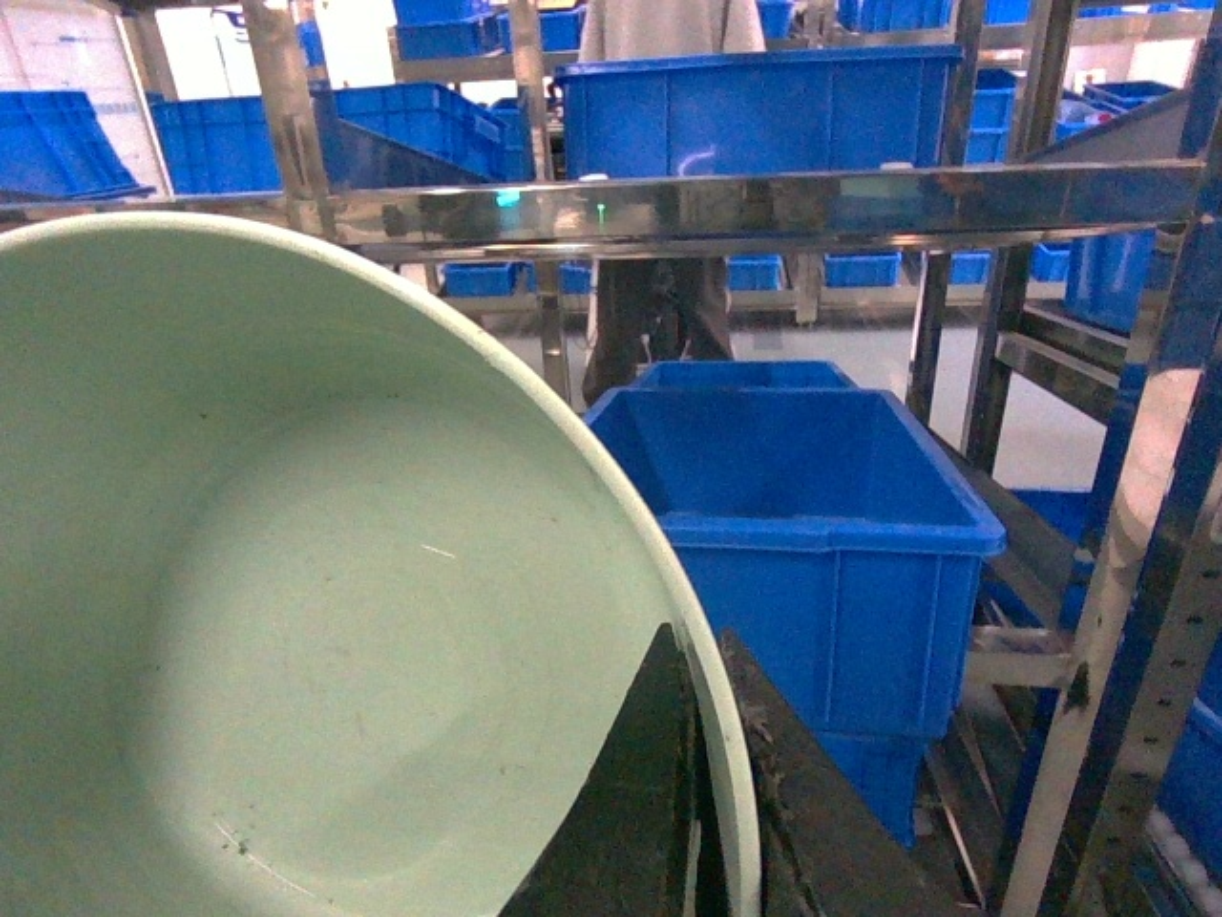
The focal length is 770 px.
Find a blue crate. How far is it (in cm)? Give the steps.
Pixel: (825, 109)
Edge pixels: (566, 124), (942, 103)
Apparent span = √((942 - 566)² + (124 - 103)²) = 377 px
Real span ≈ 43.9 cm
Depth = focal length × real span / apparent span = 770 × 43.9 / 377 = 89.7 cm
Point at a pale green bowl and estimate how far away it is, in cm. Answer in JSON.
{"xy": [337, 593], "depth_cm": 11.8}
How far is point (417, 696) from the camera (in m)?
0.12
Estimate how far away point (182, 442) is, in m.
0.11
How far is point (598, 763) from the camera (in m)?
0.07
